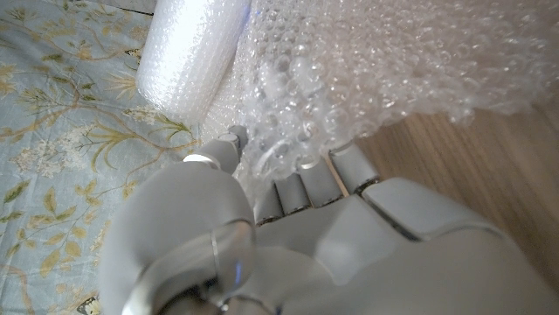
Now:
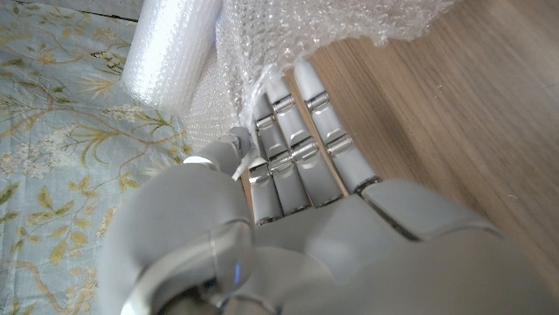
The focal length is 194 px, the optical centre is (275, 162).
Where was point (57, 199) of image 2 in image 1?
[61, 203]
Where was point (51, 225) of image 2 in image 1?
[49, 230]
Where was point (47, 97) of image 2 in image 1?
[74, 94]
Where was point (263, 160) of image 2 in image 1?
moved
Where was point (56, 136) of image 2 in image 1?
[73, 134]
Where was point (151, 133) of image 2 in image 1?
[168, 138]
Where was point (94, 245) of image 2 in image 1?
[86, 260]
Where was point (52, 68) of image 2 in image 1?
[87, 64]
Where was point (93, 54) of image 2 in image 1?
[127, 52]
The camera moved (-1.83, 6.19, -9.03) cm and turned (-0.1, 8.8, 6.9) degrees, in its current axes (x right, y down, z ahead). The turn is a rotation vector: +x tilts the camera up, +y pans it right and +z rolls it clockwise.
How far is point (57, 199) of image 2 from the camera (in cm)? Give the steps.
In image 1: (61, 203)
Lens distortion: small
With the camera's turn undone = (61, 203) rotated by (0.1, -8.8, -6.9) degrees = (-10, 244)
Disparity in x = -10 − 57 = -67 px
Pixels from centre = -10 − 275 = -285 px
Depth = (focal length × move right − pixels from centre × move ahead) ÷ disparity = (194 × (-1.83) − (-285) × (-9.03)) ÷ (-67) = (-355.02 − 2573.55) ÷ (-67) = -2928.57 ÷ (-67) = 43.7 cm
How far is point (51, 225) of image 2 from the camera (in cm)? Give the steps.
In image 1: (49, 230)
Lens distortion: small
With the camera's turn undone = (49, 230) rotated by (0.1, -8.8, -6.9) degrees = (-24, 280)
Disparity in x = -24 − 51 = -75 px
Pixels from centre = -24 − 275 = -299 px
Depth = (focal length × move right − pixels from centre × move ahead) ÷ disparity = (194 × (-1.83) − (-299) × (-9.03)) ÷ (-75) = (-355.02 − 2699.97) ÷ (-75) = -3054.99 ÷ (-75) = 40.7 cm
